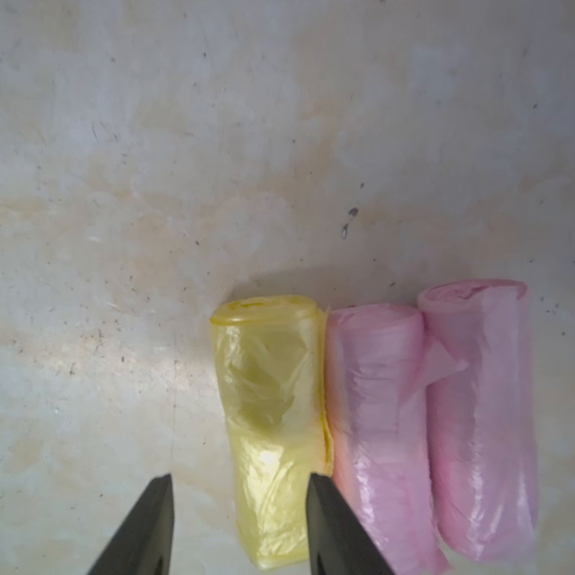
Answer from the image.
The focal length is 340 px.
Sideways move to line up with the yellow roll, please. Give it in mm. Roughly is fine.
right 9 mm

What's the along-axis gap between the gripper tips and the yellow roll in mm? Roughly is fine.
approximately 27 mm

